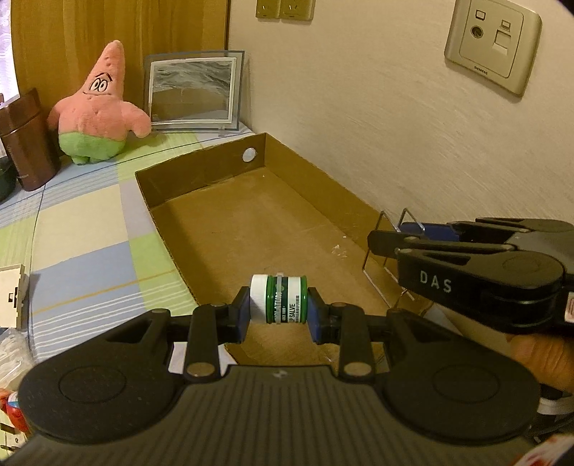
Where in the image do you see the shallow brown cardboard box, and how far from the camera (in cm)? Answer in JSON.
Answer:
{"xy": [230, 229], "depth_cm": 33.7}

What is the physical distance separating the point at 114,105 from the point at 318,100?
36.4 cm

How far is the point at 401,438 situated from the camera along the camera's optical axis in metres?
0.036

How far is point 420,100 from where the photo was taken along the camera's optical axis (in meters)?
0.225

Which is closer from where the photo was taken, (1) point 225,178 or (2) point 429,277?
(2) point 429,277

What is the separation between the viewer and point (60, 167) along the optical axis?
41.8 cm

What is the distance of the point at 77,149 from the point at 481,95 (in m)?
0.600

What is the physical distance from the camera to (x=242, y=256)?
0.310 m

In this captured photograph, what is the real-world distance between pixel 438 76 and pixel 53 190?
61.0cm

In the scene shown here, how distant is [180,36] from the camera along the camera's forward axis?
0.450 meters

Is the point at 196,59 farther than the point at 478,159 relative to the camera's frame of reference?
Yes

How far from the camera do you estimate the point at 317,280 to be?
0.296 m

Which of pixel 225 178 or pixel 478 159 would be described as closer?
pixel 478 159

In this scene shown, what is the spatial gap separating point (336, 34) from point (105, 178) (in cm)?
43.6

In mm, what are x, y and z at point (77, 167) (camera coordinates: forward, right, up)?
(421, -408, 121)

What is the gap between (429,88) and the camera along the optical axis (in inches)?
8.26

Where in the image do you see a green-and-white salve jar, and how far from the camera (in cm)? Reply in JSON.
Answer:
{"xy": [279, 299], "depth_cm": 13.5}

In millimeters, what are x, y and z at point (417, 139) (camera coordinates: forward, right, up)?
(248, 147, 94)

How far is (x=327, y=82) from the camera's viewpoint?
0.328 metres
